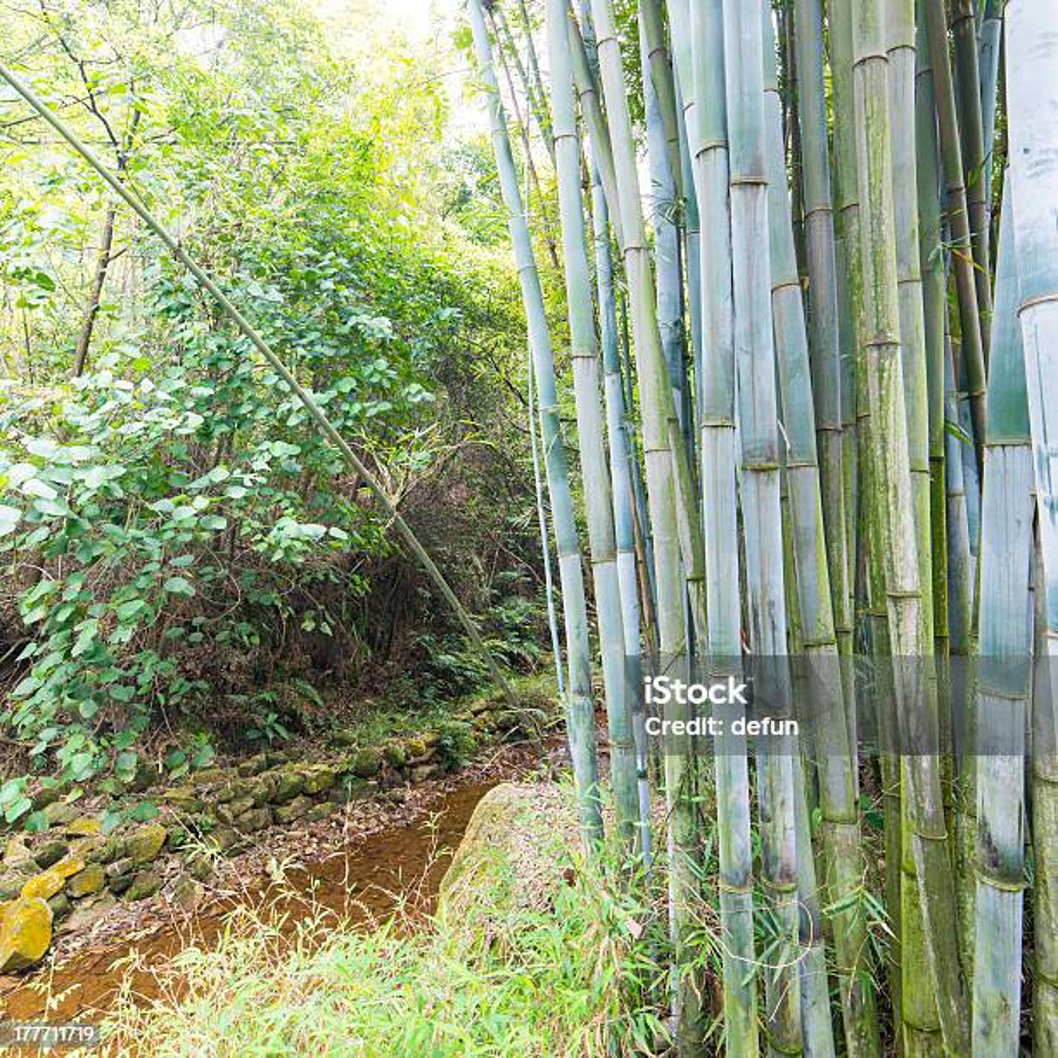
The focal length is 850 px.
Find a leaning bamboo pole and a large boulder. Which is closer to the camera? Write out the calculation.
Leaning bamboo pole: at (815, 640), depth ≈ 205.8 cm
Large boulder: at (509, 853), depth ≈ 362.9 cm
Depths: 205.8 < 362.9
Closer to the camera: leaning bamboo pole
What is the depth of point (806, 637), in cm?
207.4
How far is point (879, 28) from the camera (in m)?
1.867
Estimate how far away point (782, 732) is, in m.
1.959
